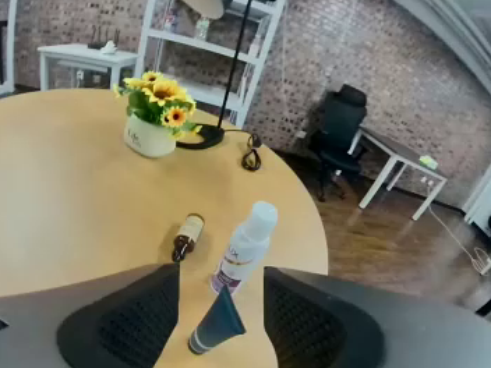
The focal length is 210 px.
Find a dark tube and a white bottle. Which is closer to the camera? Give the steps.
Dark tube: at (200, 342), depth ~ 16.1 cm
White bottle: at (250, 240), depth ~ 19.0 cm
Compare the depths: 16.1 < 19.0
Closer to the camera: dark tube
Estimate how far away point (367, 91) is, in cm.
228.3
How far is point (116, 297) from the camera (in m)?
0.061
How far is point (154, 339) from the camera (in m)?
0.074
